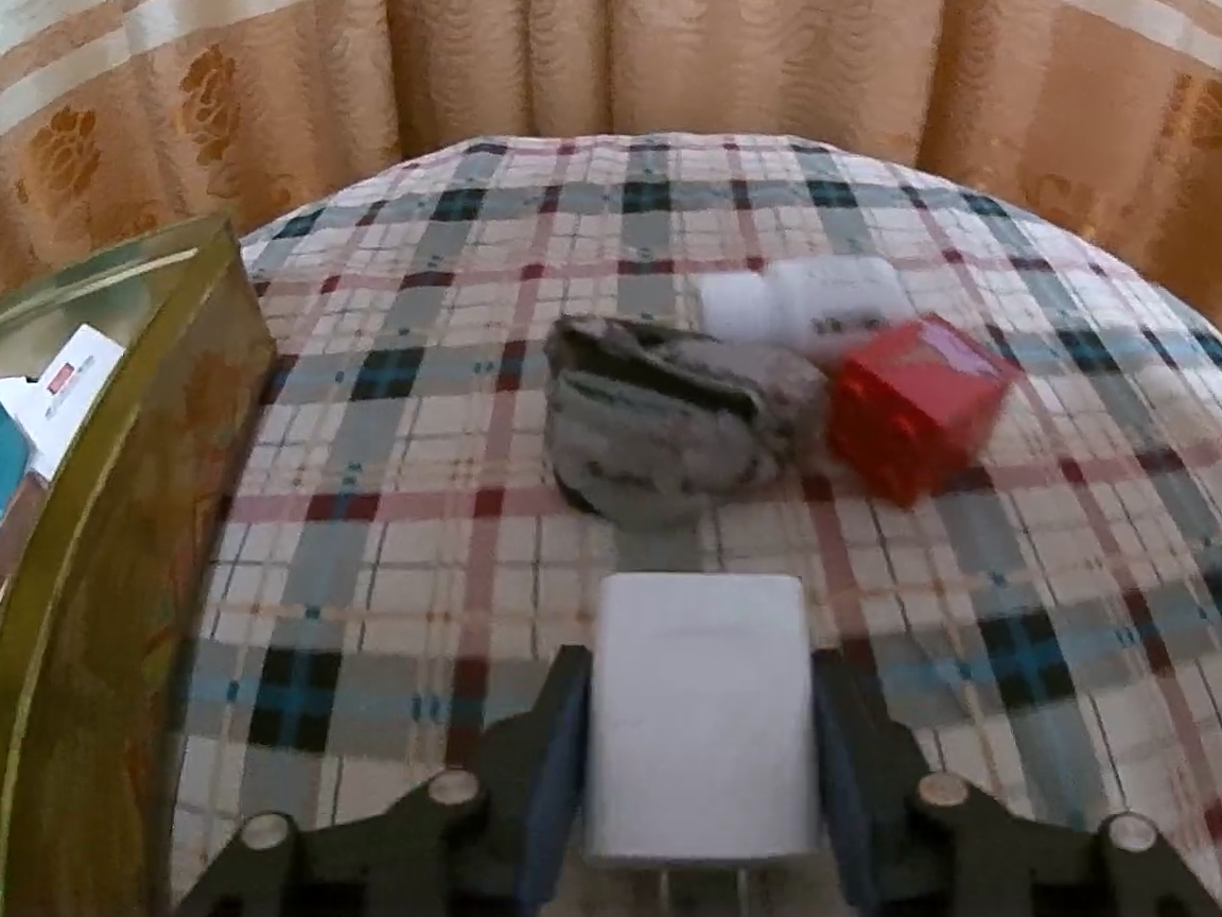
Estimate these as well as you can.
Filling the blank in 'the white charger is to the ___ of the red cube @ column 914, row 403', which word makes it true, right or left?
left

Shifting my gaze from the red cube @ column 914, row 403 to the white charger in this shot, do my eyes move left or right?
left

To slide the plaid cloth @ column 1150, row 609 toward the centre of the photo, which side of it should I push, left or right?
right

